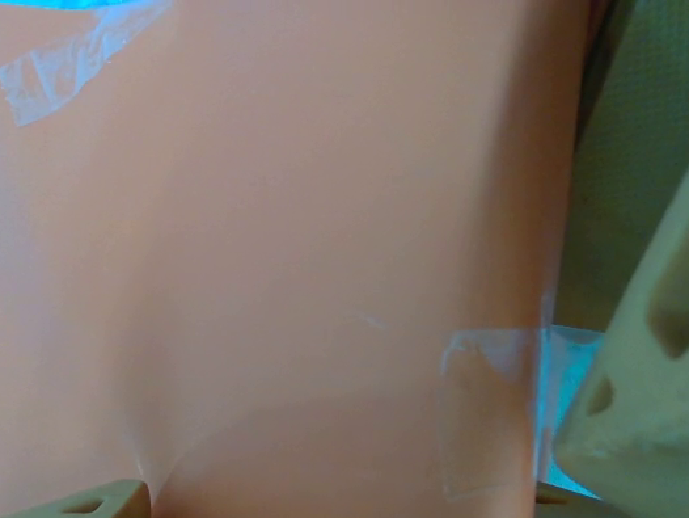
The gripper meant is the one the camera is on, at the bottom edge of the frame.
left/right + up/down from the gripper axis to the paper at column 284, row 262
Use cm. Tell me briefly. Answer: Shift 0.4 cm to the left and 4.2 cm up.
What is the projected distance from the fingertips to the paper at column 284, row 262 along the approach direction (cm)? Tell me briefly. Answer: Estimated 1.1 cm.
